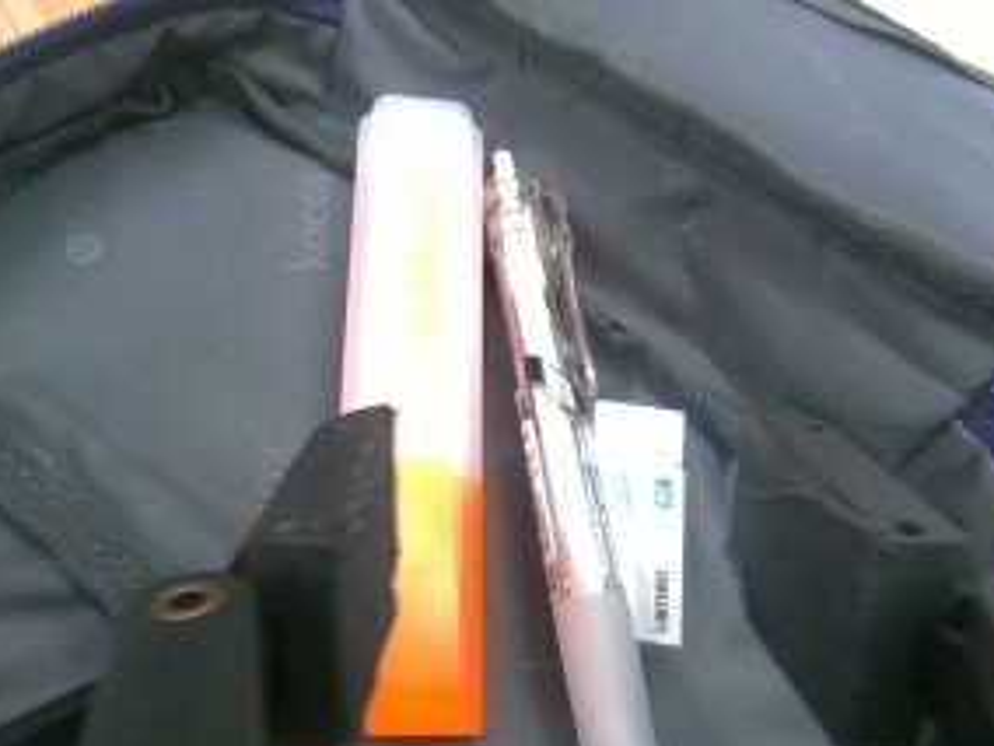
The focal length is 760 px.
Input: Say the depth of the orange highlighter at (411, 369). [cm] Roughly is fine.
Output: 13
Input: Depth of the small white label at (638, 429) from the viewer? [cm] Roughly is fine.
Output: 14
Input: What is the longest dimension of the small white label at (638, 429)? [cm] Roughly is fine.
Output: 4
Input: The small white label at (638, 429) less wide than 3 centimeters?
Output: Yes
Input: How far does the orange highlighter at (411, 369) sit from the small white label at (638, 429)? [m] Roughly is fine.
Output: 0.04
